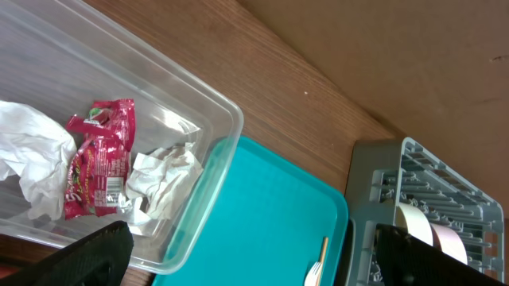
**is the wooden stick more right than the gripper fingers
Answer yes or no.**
yes

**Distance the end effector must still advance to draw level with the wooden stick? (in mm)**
277 mm

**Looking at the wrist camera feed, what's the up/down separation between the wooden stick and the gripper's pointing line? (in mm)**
292 mm down

